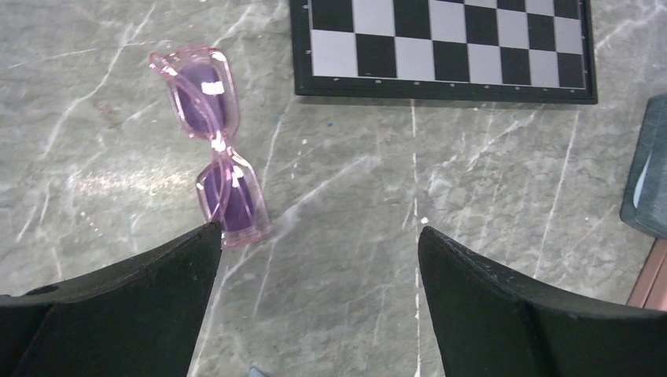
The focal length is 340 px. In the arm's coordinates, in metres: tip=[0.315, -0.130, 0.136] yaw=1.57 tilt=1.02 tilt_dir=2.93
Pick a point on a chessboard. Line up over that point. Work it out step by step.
Chessboard: at (473, 50)
Spot straight below the gripper: (274, 226)
Offset right in the image ≈ 0.169 m
Offset up in the image ≈ 0.159 m
Image right, in the arm's axes = (cos(yaw), sin(yaw)) = (cos(1.57), sin(1.57)) = (0.001, 1.000)
Image up, in the arm's axes = (-sin(yaw), cos(yaw)) = (-1.000, 0.001)
Move = offset right × image right + offset up × image up = 0.169 × (0.001, 1.000) + 0.159 × (-1.000, 0.001) = (-0.159, 0.169) m
New position = tip + move = (0.315, -0.130) + (-0.159, 0.169) = (0.156, 0.039) m
Length of the move = √((-0.159)² + 0.169²) = 0.232 m
Already lined up (within 0.02 m)? 0.232 ≥ 0.02, so no
